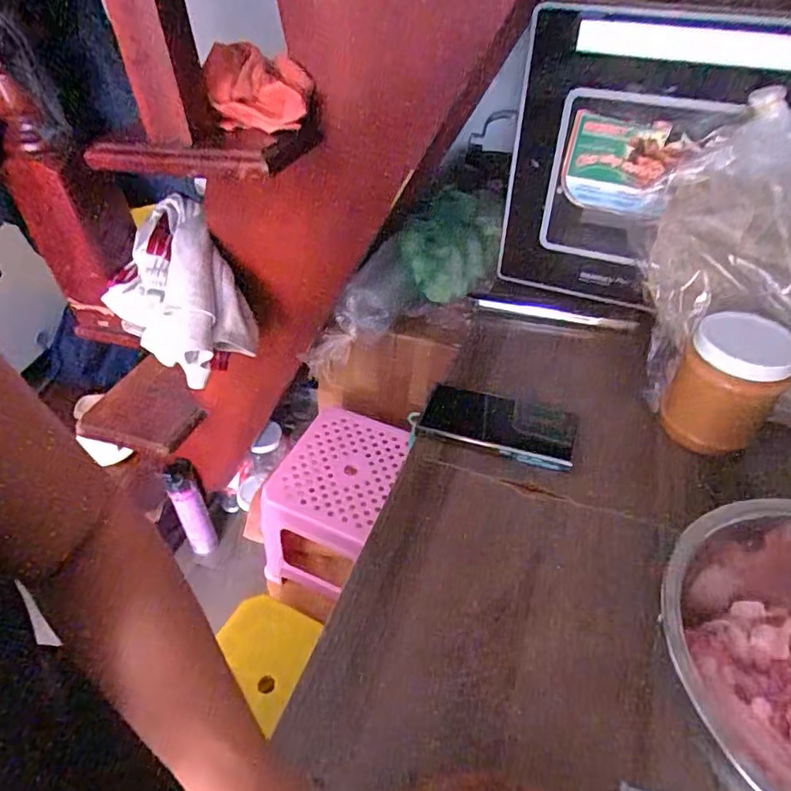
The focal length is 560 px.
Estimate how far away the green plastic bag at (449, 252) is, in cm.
92.2
